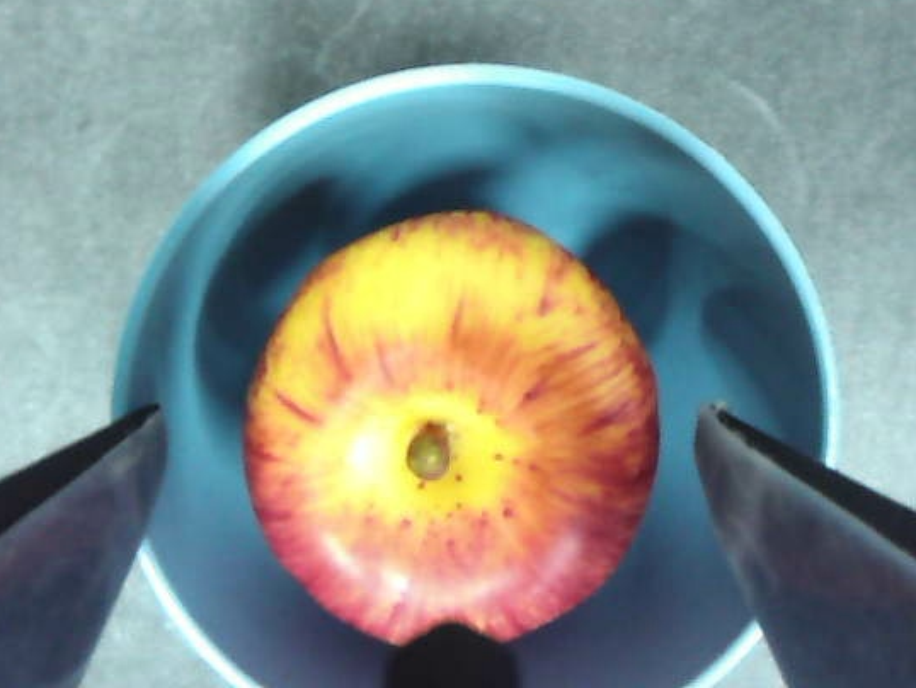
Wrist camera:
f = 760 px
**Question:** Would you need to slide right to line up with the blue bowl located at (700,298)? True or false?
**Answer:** true

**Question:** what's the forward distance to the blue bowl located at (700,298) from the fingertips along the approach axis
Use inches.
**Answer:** 1.1

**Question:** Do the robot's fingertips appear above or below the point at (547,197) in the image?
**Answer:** below

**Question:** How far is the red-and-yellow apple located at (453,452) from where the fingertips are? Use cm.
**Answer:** 1.2

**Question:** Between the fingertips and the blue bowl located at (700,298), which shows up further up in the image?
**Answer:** the blue bowl located at (700,298)

